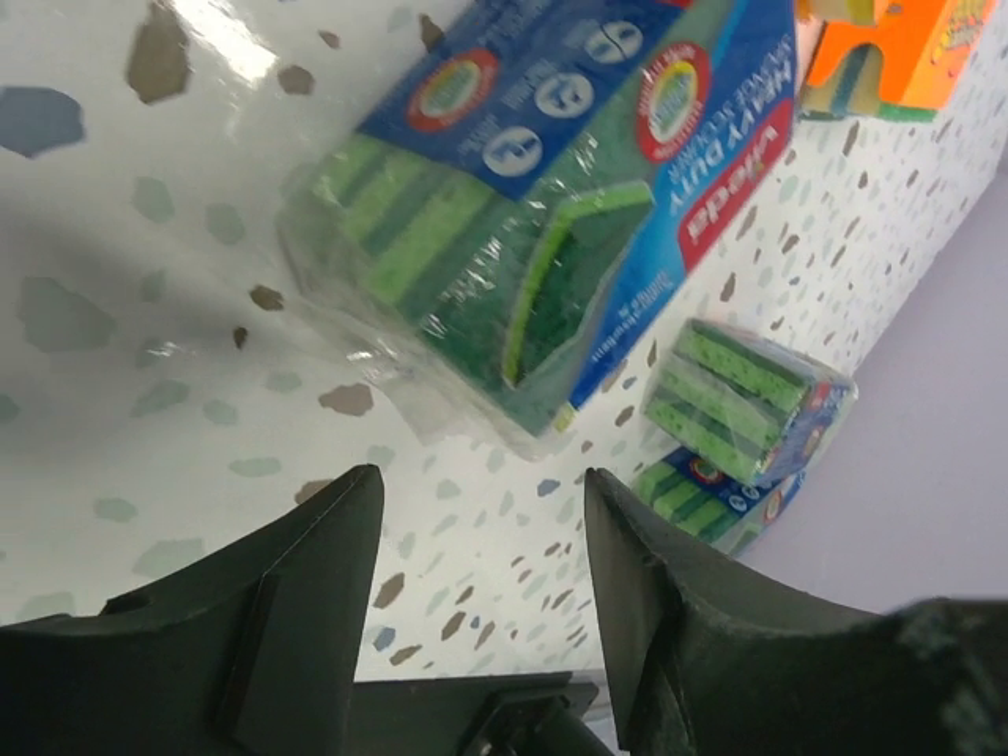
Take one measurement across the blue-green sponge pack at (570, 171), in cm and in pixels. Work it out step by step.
True size ≈ 8.9 cm
Edge pixels: (429, 49), (687, 273)
Size in pixels = √((687 − 429)² + (273 − 49)²) = 342 px
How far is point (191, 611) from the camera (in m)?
0.069
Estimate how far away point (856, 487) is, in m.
0.692
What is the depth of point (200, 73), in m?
0.126
